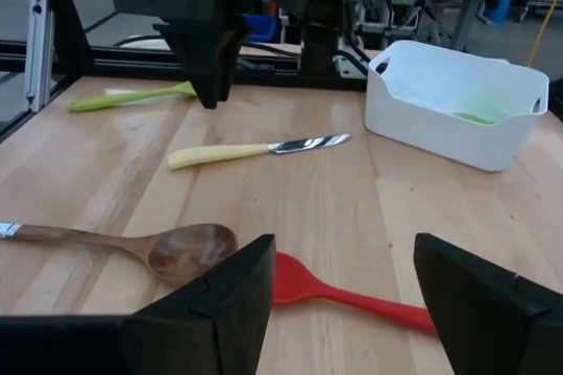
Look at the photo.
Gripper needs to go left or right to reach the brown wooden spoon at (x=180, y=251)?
Left.
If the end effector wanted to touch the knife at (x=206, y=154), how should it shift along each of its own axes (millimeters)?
125 millimeters to the left / 37 millimeters down / 259 millimeters forward.
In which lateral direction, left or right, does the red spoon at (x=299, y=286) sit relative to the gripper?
Left.
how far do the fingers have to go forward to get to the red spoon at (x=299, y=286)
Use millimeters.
114 millimeters.
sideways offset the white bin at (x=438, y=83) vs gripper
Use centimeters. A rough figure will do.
17 centimeters to the right.
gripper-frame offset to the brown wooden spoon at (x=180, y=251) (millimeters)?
113 millimeters to the left / 82 millimeters down / 133 millimeters forward.
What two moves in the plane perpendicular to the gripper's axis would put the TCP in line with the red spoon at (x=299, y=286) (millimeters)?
20 millimeters to the left / 100 millimeters down.
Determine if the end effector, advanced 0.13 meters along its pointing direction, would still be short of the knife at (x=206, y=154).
Yep.
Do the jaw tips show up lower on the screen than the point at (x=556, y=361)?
Nope.
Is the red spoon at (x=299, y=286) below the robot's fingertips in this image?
Yep.
